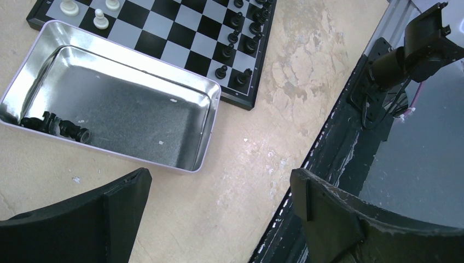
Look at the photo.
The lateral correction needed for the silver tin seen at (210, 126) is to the left.
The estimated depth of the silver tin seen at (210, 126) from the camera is 28.9 centimeters.
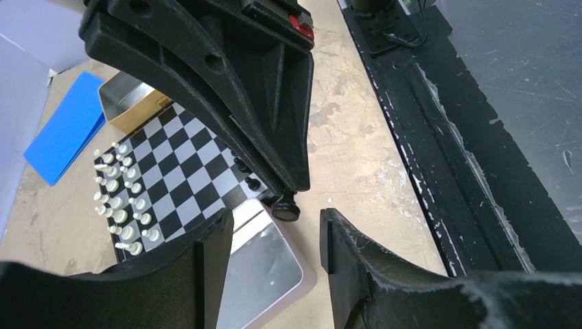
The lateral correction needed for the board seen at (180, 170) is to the left.
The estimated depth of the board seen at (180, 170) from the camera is 44.1 centimeters.
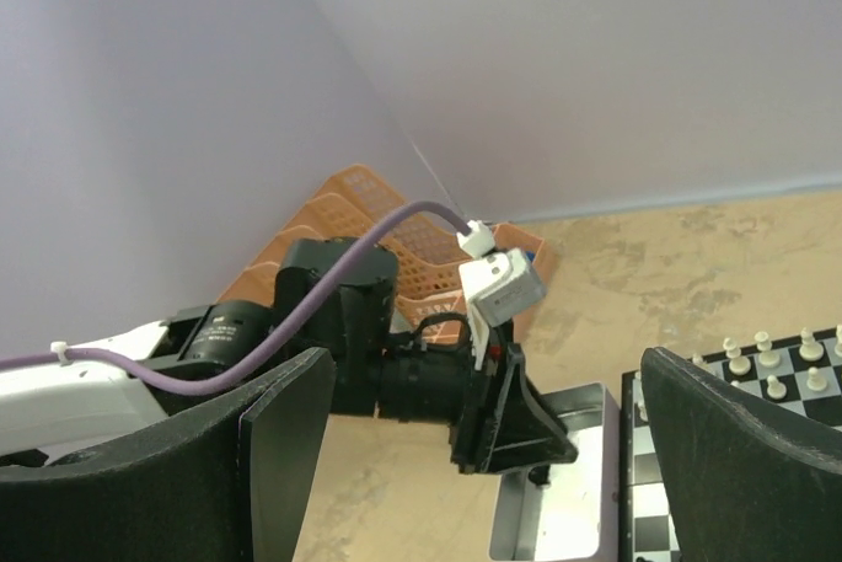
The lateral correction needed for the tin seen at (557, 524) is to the right.
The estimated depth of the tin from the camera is 53.7 centimeters.
